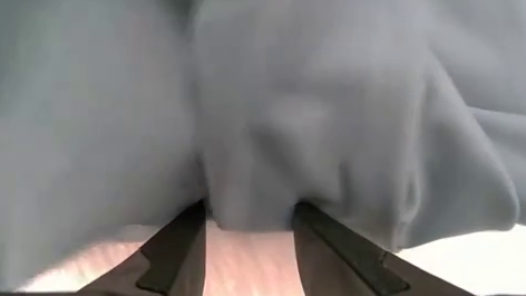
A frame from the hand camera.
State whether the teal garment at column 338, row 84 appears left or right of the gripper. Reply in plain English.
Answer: From the hand's current position, the teal garment at column 338, row 84 is to the right.
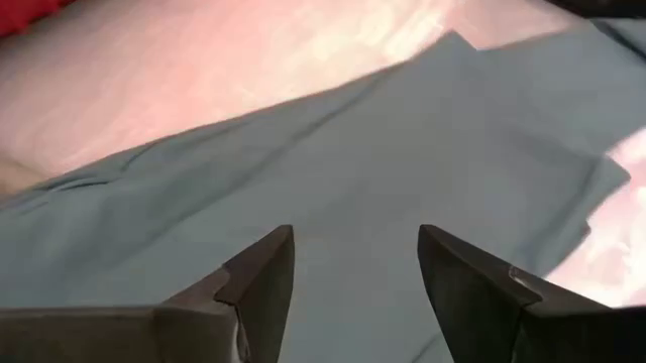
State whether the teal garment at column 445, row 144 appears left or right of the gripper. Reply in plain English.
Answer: From the hand's current position, the teal garment at column 445, row 144 is to the right.
